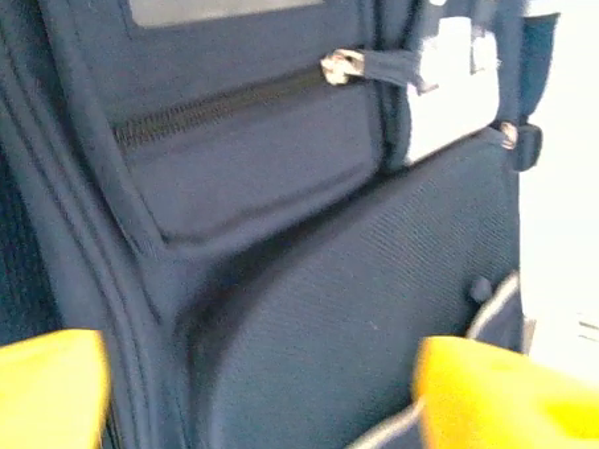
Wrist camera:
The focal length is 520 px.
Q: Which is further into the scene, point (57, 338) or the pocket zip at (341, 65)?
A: the pocket zip at (341, 65)
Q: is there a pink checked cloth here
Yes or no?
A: no
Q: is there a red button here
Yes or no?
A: no
